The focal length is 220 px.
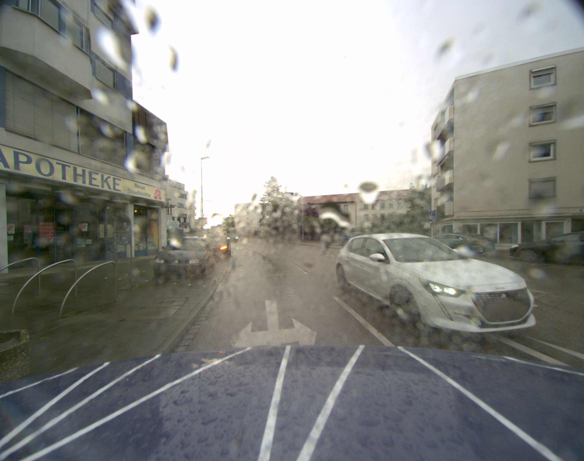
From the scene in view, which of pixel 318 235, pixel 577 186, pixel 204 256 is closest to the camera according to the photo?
pixel 204 256

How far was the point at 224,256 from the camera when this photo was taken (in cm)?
1325

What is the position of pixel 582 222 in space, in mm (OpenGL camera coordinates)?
(23561, 630, -18031)

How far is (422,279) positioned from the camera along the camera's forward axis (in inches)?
131

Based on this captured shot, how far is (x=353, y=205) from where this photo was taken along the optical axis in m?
55.6

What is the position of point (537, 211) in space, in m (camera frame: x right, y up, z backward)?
(18.59, 1.42, -16.82)

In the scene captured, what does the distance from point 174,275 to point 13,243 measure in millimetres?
7443

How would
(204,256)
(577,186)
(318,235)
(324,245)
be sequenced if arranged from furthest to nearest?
(318,235) > (324,245) > (577,186) > (204,256)

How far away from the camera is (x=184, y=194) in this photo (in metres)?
62.2

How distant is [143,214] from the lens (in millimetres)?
14356

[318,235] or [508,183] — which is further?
[318,235]

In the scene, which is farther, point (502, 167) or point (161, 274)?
point (502, 167)

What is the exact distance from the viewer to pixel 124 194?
11.5 meters

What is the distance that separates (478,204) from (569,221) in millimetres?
5517

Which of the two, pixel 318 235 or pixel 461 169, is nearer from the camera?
pixel 461 169

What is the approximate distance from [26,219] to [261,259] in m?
15.5

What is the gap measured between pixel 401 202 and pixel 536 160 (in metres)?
36.0

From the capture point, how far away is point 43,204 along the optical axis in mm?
10756

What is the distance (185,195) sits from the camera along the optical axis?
6288cm

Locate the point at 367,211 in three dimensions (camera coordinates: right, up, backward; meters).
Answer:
(18.69, 4.59, -54.48)

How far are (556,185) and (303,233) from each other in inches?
1271

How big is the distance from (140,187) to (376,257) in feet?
44.5

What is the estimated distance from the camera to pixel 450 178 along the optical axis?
62.4 ft
